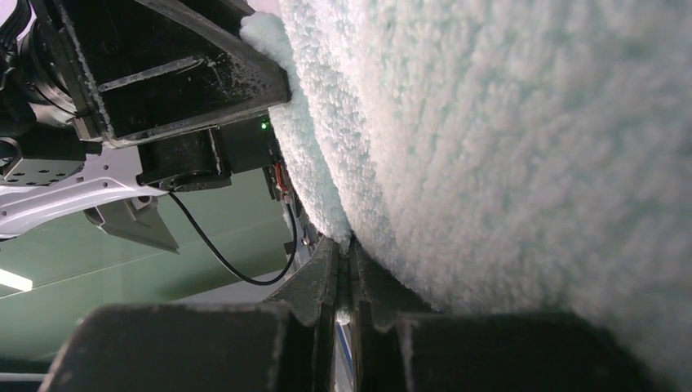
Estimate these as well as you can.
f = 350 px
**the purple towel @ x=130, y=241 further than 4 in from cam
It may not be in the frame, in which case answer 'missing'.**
missing

**For my depth test, please say which of pixel x=468, y=277 and pixel x=268, y=60 is the farther object. Tell me briefly.**
Pixel x=268, y=60.

**depth of the towel @ x=506, y=147
Tell me briefly. It may not be in the frame, in which case answer 'missing'.**
About 2.2 in.

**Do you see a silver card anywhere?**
nope

